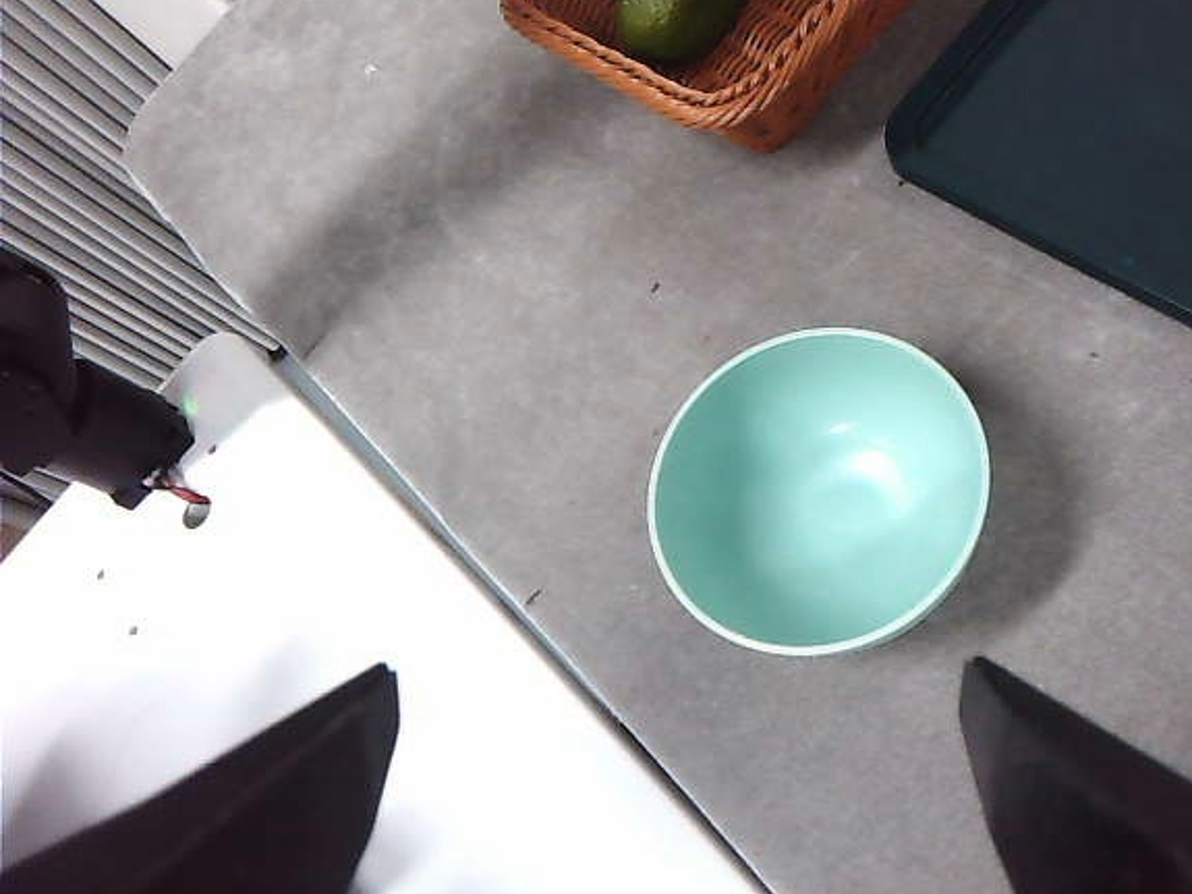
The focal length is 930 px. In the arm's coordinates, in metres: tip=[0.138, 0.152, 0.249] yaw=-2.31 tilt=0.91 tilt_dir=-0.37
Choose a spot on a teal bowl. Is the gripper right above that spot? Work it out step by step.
Teal bowl: pixel (821, 473)
Going straight down, the gripper lands at: (966, 840)
Gap right in the picture ≈ -0.036 m
Gap up in the picture ≈ 0.136 m
Picture right, in the arm's axes = (cos(yaw), sin(yaw)) = (cos(-2.31), sin(-2.31)) = (-0.674, -0.739)
Picture up, in the arm's axes = (-sin(yaw), cos(yaw)) = (0.739, -0.674)
Move = gap right × picture right + gap up × picture up = -0.036 × (-0.674, -0.739) + 0.136 × (0.739, -0.674) = (0.125, -0.065) m
New position = tip + move = (0.138, 0.152) + (0.125, -0.065) = (0.263, 0.087) m
Length of the move = √(0.125² + (-0.065)²) = 0.141 m
Lined up (within 0.02 m)? 0.141 ≥ 0.02, so no
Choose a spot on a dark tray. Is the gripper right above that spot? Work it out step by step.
Dark tray: pixel (1126, 117)
Going straight down, the gripper lands at: (966, 840)
Gap right in the picture ≈ 0.100 m
Gap up in the picture ≈ 0.271 m
Picture right, in the arm's axes = (cos(yaw), sin(yaw)) = (cos(-2.31), sin(-2.31)) = (-0.674, -0.739)
Picture up, in the arm's axes = (-sin(yaw), cos(yaw)) = (0.739, -0.674)
Move = gap right × picture right + gap up × picture up = 0.100 × (-0.674, -0.739) + 0.271 × (0.739, -0.674) = (0.133, -0.257) m
New position = tip + move = (0.138, 0.152) + (0.133, -0.257) = (0.271, -0.105) m
Length of the move = √(0.133² + (-0.257)²) = 0.289 m
Lined up (within 0.02 m)? 0.289 ≥ 0.02, so no
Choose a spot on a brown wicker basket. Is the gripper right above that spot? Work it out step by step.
Brown wicker basket: pixel (757, 86)
Going straight down, the gripper lands at: (966, 840)
Gap right in the picture ≈ -0.037 m
Gap up in the picture ≈ 0.287 m
Picture right, in the arm's axes = (cos(yaw), sin(yaw)) = (cos(-2.31), sin(-2.31)) = (-0.674, -0.739)
Picture up, in the arm's axes = (-sin(yaw), cos(yaw)) = (0.739, -0.674)
Move = gap right × picture right + gap up × picture up = -0.037 × (-0.674, -0.739) + 0.287 × (0.739, -0.674) = (0.237, -0.166) m
New position = tip + move = (0.138, 0.152) + (0.237, -0.166) = (0.375, -0.014) m
Length of the move = √(0.237² + (-0.166)²) = 0.289 m
Lined up (within 0.02 m)? 0.289 ≥ 0.02, so no
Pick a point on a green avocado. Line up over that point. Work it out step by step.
Green avocado: pixel (674, 13)
Going straight down, the gripper lands at: (966, 840)
Gap right in the picture ≈ -0.080 m
Gap up in the picture ≈ 0.364 m
Picture right, in the arm's axes = (cos(yaw), sin(yaw)) = (cos(-2.31), sin(-2.31)) = (-0.674, -0.739)
Picture up, in the arm's axes = (-sin(yaw), cos(yaw)) = (0.739, -0.674)
Move = gap right × picture right + gap up × picture up = -0.080 × (-0.674, -0.739) + 0.364 × (0.739, -0.674) = (0.323, -0.186) m
New position = tip + move = (0.138, 0.152) + (0.323, -0.186) = (0.461, -0.034) m
Length of the move = √(0.323² + (-0.186)²) = 0.373 m
Lined up before the move (within 0.02 m)? 0.373 ≥ 0.02, so no
